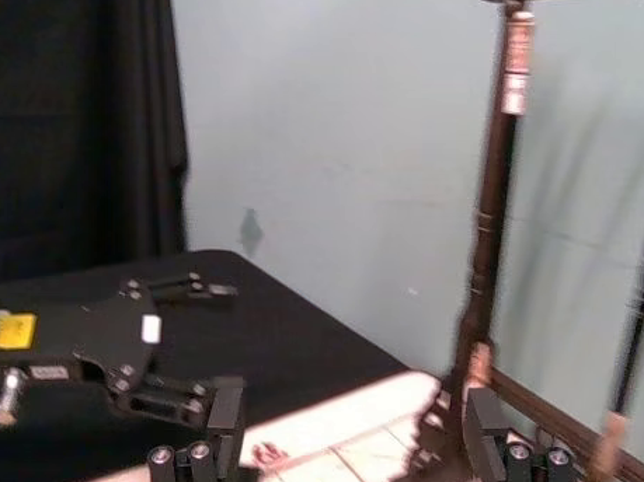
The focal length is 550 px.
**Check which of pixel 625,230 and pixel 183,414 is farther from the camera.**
Pixel 625,230

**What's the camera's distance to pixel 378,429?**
46.2 cm

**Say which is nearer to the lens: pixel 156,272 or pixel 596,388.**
Pixel 596,388

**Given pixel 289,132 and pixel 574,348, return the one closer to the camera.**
Pixel 574,348

